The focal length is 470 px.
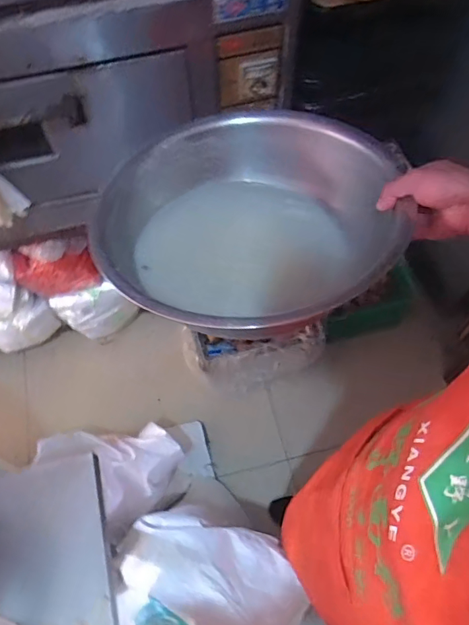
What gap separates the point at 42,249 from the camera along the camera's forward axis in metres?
1.198

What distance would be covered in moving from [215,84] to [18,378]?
1265 millimetres

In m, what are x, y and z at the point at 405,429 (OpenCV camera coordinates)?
(0.161, 0.111, 0.450)

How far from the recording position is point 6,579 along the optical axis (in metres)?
0.621

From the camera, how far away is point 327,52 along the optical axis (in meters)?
1.167

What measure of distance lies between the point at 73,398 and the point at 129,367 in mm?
260

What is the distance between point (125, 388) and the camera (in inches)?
60.92

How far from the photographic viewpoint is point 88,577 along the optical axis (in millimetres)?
625

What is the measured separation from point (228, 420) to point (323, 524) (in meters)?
0.843

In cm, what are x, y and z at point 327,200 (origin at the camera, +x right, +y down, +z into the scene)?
(12.9, -15.6, 65.7)

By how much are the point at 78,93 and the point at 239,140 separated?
0.411m

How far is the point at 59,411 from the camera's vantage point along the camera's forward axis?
1.619 metres

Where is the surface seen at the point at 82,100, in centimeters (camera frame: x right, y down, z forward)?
(-29.6, -41.2, 89.4)

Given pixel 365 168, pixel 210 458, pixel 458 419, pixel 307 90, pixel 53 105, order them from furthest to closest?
pixel 210 458, pixel 307 90, pixel 53 105, pixel 365 168, pixel 458 419

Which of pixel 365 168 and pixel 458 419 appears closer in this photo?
pixel 458 419

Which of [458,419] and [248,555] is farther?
[248,555]

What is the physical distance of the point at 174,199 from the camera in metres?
0.646

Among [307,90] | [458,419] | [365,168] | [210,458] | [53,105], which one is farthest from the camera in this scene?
[210,458]

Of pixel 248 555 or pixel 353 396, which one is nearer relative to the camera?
pixel 248 555

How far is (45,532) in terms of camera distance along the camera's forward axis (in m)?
0.653

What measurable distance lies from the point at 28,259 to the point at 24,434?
0.817 metres

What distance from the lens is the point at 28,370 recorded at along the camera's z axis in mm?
1686

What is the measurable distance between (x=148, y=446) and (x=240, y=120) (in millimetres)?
809
